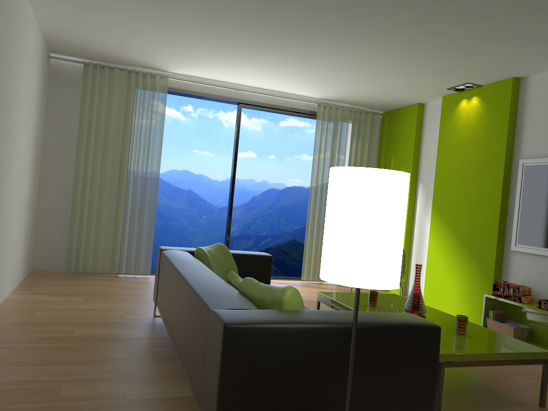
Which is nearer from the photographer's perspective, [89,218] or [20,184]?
[20,184]

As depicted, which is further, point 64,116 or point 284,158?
point 284,158

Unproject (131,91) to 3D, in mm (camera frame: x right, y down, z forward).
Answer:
(-1777, -1429, 5936)

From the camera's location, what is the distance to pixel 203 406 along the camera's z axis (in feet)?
6.60

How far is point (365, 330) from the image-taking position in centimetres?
199

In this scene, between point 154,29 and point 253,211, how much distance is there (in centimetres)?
863

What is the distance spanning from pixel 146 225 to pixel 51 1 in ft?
9.35

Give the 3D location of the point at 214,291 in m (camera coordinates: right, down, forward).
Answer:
(-0.30, 0.43, 2.38)

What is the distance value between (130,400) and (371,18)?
3.22 m

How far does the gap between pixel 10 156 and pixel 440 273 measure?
473 cm

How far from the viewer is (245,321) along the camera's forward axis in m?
1.85

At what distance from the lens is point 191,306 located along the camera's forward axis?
8.08 feet

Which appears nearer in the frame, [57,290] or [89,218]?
[57,290]

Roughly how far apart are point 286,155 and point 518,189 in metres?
8.44

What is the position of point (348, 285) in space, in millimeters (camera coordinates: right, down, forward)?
(244, 264, 1564)

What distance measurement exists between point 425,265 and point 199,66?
379 centimetres

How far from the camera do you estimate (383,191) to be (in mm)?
1552

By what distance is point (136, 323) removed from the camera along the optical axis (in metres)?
3.92

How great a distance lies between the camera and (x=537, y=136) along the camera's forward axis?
4713 millimetres

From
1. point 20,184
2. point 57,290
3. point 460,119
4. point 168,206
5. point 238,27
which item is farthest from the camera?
point 168,206

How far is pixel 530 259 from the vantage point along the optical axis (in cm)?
467

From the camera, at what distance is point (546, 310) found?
418 cm

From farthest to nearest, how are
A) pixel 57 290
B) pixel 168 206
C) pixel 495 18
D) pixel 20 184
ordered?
pixel 168 206, pixel 57 290, pixel 20 184, pixel 495 18
